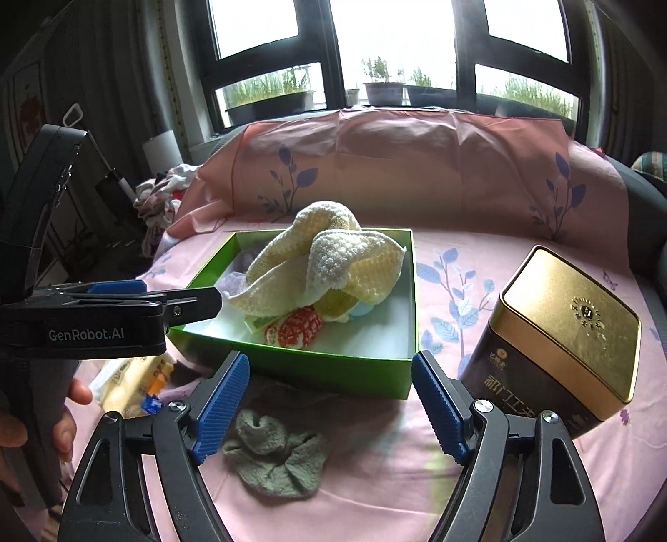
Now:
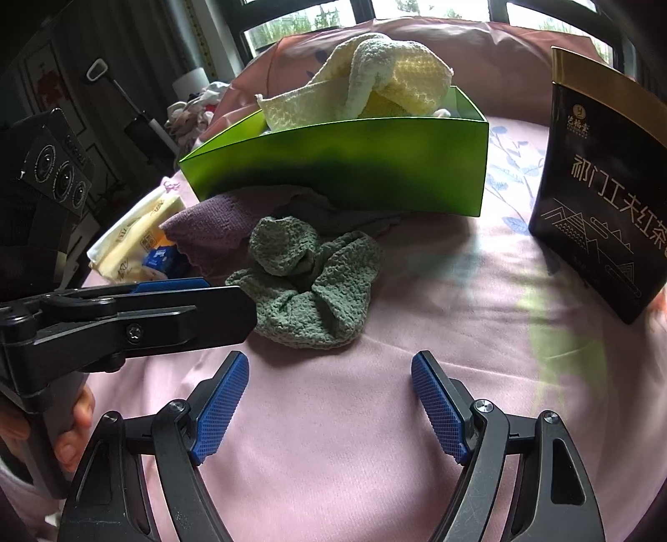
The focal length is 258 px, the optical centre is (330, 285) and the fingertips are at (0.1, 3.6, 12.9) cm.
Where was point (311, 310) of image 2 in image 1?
[286, 479]
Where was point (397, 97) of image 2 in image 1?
[349, 291]
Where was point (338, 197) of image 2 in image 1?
[299, 384]
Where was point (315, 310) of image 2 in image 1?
[288, 478]
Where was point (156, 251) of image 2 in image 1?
[152, 400]
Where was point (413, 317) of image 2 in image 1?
[350, 478]
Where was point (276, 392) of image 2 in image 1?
[271, 520]
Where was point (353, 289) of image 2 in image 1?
[311, 467]
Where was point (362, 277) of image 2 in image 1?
[317, 460]
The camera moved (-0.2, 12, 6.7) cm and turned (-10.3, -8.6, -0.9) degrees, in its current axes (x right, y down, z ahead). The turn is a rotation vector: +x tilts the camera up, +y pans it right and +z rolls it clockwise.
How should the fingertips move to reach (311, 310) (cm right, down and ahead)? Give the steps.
Match in image 1: (286, 479)
Lens distortion: too large to triangulate
Depth ≈ 13.8 cm
Right of the camera = (x - centre x) * depth / focal length = (311 - 330) * 13.8 / 258 = -1.0 cm
Down from the camera = (y - centre y) * depth / focal length = (310 - 285) * 13.8 / 258 = 1.3 cm
From the fingertips = (right, down, depth) - fingertips = (-1.0, 1.3, 13.8) - (0.1, 3.6, 12.9) = (-1.1, -2.3, 0.9) cm
Is that point where the fingertips would close? no
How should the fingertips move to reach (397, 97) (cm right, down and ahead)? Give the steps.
Match in image 1: (349, 291)
Lens distortion: too large to triangulate
Depth ≈ 16.7 cm
Right of the camera ≈ 5.5 cm
Down from the camera ≈ -15.7 cm
From the fingertips = (right, down, depth) - fingertips = (5.5, -15.7, 16.7) - (0.1, 3.6, 12.9) = (5.4, -19.3, 3.8) cm
Is that point where the fingertips would close? no
